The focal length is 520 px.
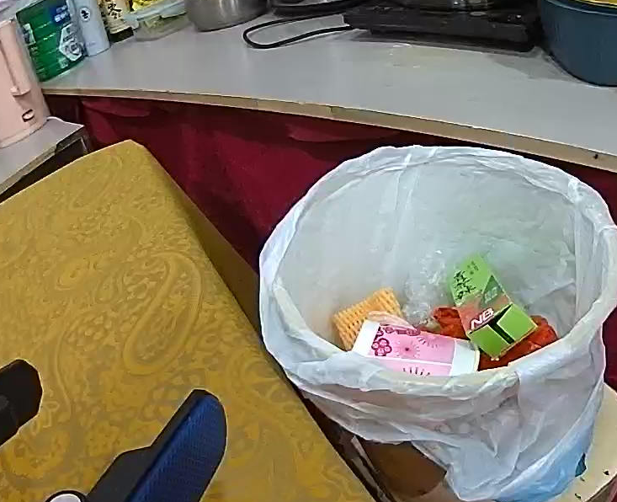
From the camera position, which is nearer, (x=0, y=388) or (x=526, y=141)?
(x=0, y=388)

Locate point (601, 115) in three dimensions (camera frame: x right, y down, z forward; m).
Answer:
(0.277, -0.134, 0.434)

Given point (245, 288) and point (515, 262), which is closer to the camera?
point (515, 262)

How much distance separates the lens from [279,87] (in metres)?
0.63

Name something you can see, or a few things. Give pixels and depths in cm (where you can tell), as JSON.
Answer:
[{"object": "yellow tabletop", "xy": [113, 324], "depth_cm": 39.8}, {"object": "orange sponge", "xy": [364, 313]}, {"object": "green carton", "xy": [489, 308], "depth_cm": 34.9}, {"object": "pink-flowered box", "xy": [413, 344], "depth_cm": 35.2}]

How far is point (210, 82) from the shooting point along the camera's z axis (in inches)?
28.14

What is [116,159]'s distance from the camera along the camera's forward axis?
25.78 inches

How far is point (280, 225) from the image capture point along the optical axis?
394 millimetres

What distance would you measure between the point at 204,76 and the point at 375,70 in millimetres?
274

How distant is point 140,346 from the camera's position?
1.215 feet

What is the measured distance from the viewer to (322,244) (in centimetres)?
42.2

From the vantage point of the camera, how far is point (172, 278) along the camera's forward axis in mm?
424

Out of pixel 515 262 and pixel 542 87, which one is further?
pixel 542 87

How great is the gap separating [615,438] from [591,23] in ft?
1.44

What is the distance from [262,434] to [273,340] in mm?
65

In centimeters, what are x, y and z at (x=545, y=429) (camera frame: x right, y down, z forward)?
(14.6, 11.6, 29.4)

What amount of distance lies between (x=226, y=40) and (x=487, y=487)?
0.84 metres

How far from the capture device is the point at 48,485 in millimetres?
293
